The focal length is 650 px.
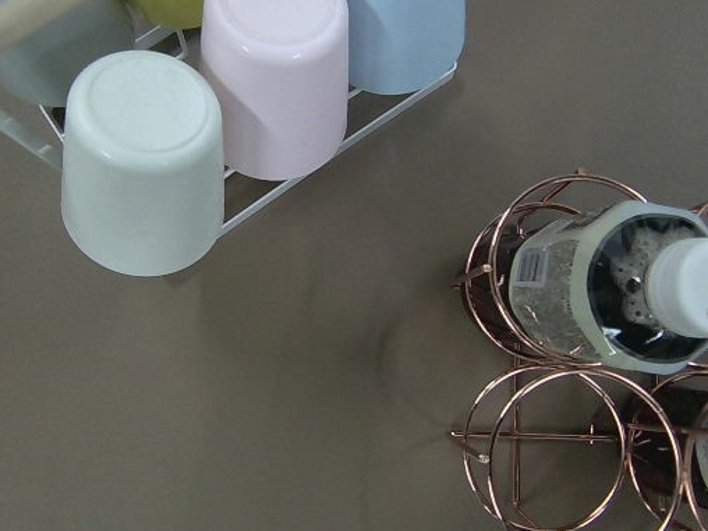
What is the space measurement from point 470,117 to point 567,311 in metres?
0.210

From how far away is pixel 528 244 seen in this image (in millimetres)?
292

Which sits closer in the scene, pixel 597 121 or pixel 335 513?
pixel 335 513

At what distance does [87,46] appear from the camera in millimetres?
311

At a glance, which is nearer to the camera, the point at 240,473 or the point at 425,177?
the point at 240,473

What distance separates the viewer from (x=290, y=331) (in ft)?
1.299

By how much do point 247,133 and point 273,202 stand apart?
11.0 cm

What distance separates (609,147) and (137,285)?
310 mm

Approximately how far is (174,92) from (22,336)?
0.213m

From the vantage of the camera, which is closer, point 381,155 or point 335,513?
point 335,513

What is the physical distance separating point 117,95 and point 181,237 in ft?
0.226

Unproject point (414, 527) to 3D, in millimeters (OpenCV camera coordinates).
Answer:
(36, 155, 382)

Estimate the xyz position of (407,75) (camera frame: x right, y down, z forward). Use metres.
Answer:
(0.027, -0.094, 0.322)

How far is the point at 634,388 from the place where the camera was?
293mm

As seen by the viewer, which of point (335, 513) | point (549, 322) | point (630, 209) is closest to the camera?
point (630, 209)

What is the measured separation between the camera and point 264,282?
0.400 meters

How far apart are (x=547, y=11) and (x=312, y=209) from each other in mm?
203

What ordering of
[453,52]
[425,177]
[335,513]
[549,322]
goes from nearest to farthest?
[549,322] < [453,52] < [335,513] < [425,177]

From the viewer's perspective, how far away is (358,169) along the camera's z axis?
410 mm

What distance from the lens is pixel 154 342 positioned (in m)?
0.394

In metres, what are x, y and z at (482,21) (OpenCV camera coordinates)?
(0.085, -0.160, 0.424)

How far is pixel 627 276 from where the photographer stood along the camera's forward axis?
0.728 ft

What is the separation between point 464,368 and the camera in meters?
0.394
